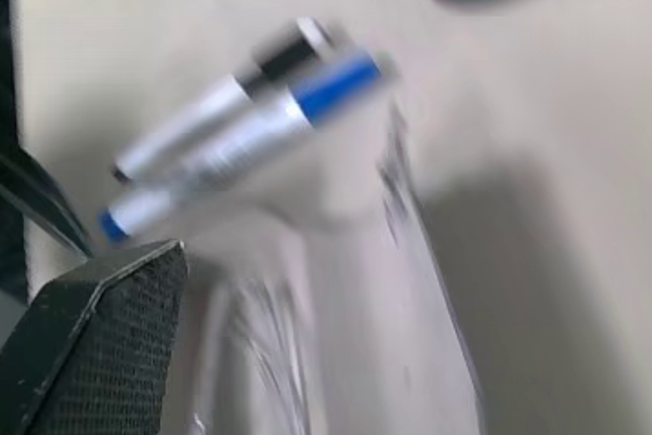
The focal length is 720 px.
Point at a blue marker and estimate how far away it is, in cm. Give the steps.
Location: (294, 111)
Opposite edges: (104, 231), (376, 61)
Size in pixels = √((376 − 104)² + (231 − 61)²) = 321 px
Actual size ≈ 13.2 cm
Depth = focal length × actual size / size in pixels = 720 × 13.2 / 321 = 29.6 cm
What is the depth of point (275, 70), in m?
0.298
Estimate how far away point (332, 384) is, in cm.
22.3
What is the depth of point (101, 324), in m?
0.072
